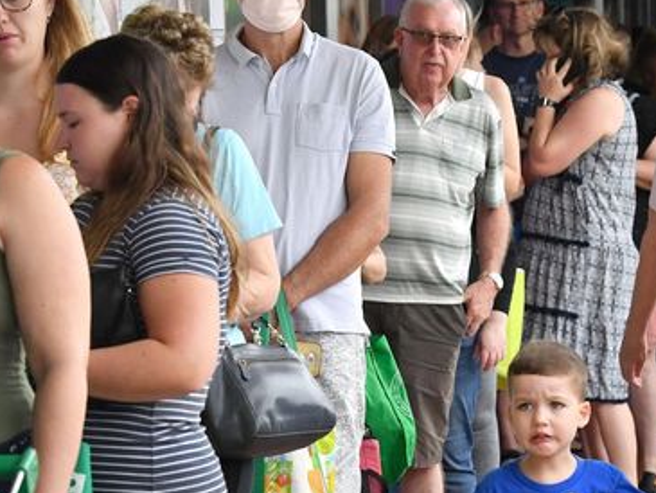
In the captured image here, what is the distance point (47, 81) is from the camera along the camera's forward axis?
10202 millimetres

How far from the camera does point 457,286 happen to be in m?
14.7

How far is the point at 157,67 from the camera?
8.87 m

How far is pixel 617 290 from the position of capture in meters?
17.9

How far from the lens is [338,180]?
12438 millimetres

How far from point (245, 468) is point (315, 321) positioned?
2438mm

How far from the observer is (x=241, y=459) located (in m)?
9.88

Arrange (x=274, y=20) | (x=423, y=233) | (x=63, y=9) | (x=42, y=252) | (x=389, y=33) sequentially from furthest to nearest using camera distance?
(x=389, y=33) > (x=423, y=233) > (x=274, y=20) > (x=63, y=9) > (x=42, y=252)

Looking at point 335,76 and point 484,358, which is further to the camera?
point 484,358

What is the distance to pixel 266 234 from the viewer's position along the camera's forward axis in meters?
10.5

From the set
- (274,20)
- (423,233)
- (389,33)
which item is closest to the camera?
(274,20)

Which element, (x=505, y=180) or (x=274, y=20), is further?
(x=505, y=180)

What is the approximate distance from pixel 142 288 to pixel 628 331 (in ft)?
9.38

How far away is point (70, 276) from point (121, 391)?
825 mm

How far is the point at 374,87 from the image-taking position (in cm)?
1247

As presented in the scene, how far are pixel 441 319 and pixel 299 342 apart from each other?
2336mm

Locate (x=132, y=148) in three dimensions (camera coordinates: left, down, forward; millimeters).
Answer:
(344, -172, 8848)

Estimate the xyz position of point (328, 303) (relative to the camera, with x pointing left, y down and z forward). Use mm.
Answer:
(0, 139, 12383)

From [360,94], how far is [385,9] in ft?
37.6

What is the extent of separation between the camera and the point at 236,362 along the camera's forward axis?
9822 millimetres

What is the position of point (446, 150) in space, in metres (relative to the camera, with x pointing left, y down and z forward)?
(-0.35, -0.28, 14.73)

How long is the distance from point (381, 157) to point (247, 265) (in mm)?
2198
